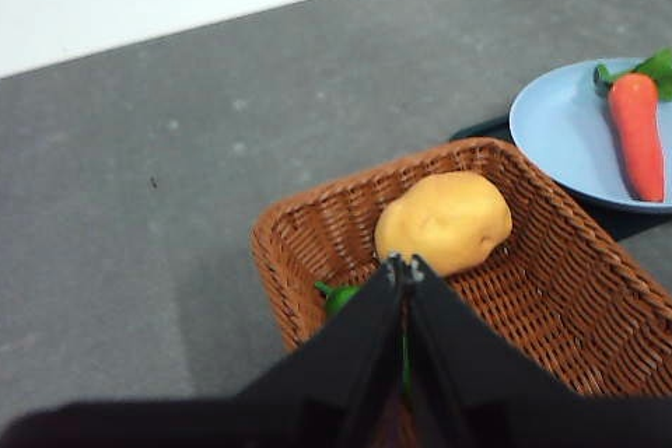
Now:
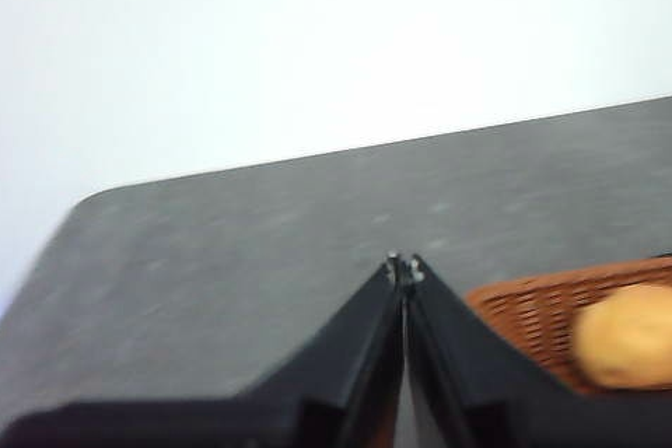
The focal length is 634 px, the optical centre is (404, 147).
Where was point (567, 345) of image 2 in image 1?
[372, 245]
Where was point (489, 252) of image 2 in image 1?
[294, 150]
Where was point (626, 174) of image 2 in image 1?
[431, 45]
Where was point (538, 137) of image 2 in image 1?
[343, 12]
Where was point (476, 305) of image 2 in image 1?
[272, 223]
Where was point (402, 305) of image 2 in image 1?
on the gripper
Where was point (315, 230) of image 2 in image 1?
[95, 148]
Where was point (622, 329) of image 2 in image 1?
[419, 227]
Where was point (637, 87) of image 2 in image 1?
out of view
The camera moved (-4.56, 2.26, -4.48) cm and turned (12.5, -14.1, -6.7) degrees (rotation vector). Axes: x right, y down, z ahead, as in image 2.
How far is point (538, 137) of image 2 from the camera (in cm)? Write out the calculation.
Same point in image 1: (343, 12)
Lens distortion: small
With the camera's turn undone = (343, 12) rotated by (-12.5, 14.1, 6.7) degrees = (508, 155)
Parallax in x = 508 - 538 = -30 px
Pixels from centre = 508 - 404 = 104 px
Depth = (focal length * move right - pixels from centre * move ahead) / parallax = (634 * (-4.56) - 104 * (-4.48)) / (-30) = (-2891.04 - (-465.92)) / (-30) = -2425.12 / (-30) = 80.8 cm
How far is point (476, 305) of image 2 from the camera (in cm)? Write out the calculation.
Same point in image 1: (272, 223)
Lens distortion: small
With the camera's turn undone = (272, 223) rotated by (-12.5, 14.1, 6.7) degrees = (411, 359)
Parallax in x = 411 - 476 = -65 px
Pixels from centre = 411 - 404 = 7 px
Depth = (focal length * move right - pixels from centre * move ahead) / parallax = (634 * (-4.56) - 7 * (-4.48)) / (-65) = (-2891.04 - (-31.36)) / (-65) = -2859.68 / (-65) = 44.0 cm
